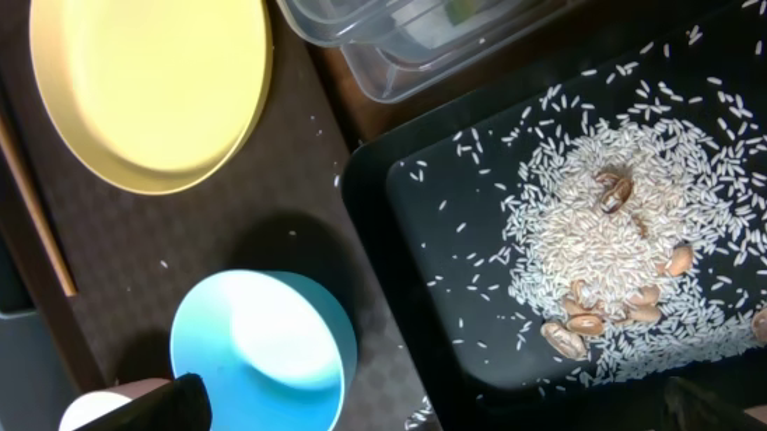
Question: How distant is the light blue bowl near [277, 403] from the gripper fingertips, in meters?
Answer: 0.252 m.

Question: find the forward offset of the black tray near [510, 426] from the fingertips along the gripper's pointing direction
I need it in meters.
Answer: 0.132 m.

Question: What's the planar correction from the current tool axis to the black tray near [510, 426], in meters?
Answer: Right: 0.049 m, then down: 0.138 m.

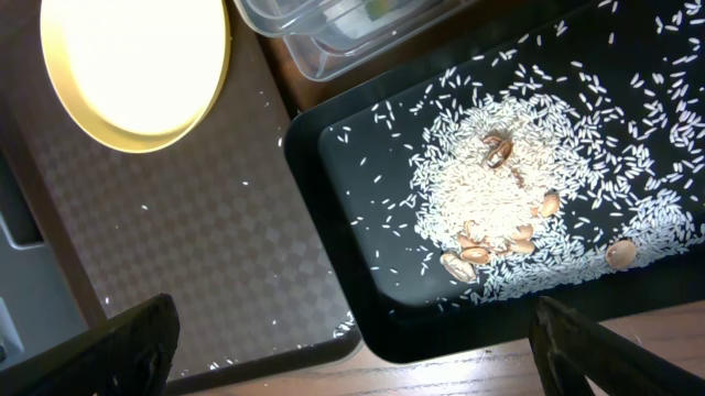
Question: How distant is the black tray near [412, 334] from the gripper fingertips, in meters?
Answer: 0.199 m.

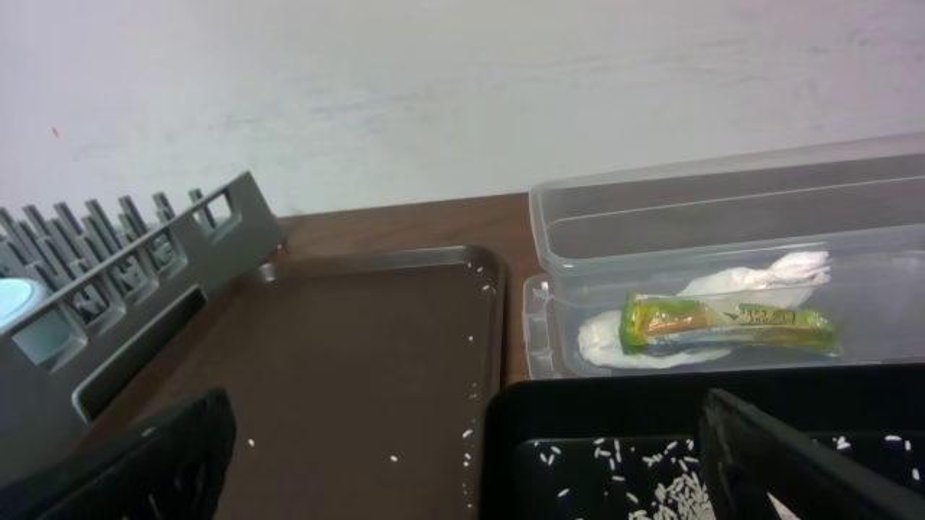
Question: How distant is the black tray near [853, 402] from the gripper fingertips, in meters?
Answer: 0.269 m.

